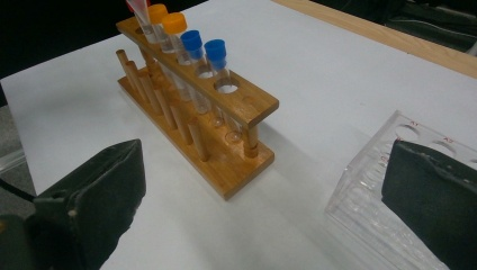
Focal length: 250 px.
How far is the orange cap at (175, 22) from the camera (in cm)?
22.7
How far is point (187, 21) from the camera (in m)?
0.485
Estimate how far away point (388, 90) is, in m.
0.320
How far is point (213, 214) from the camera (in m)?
0.225
